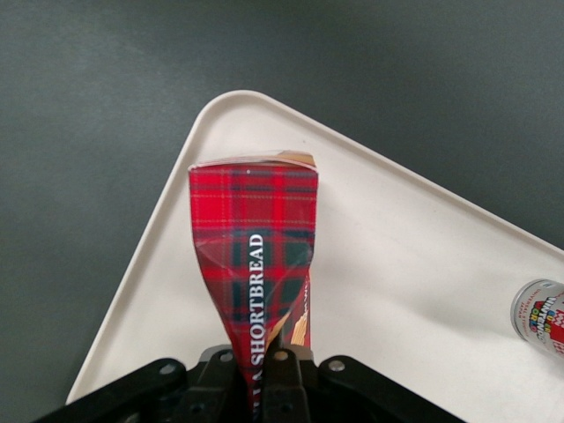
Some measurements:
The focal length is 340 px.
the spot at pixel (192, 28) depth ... 226 mm.
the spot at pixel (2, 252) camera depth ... 222 mm.
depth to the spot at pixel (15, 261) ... 224 mm.
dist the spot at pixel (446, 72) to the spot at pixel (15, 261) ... 326 mm.
